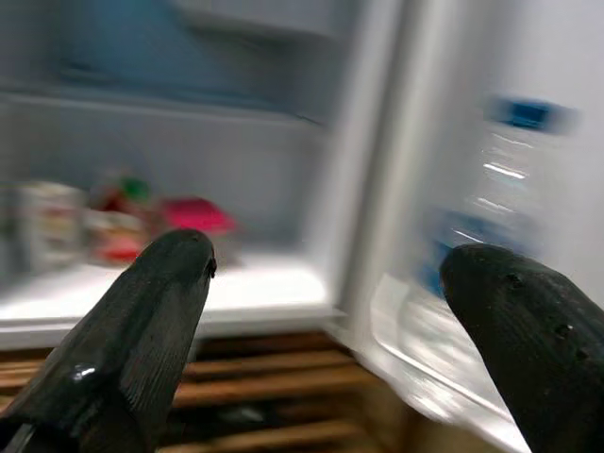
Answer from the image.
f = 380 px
* **direct distance the spot at (x=270, y=271)–the spot at (x=299, y=379) (centimeters):** 14.1
* **d(the spot at (x=411, y=206), the spot at (x=353, y=50)) (centimeters):** 19.5
* **distance camera to the spot at (x=546, y=135) (centimeters):** 20.7
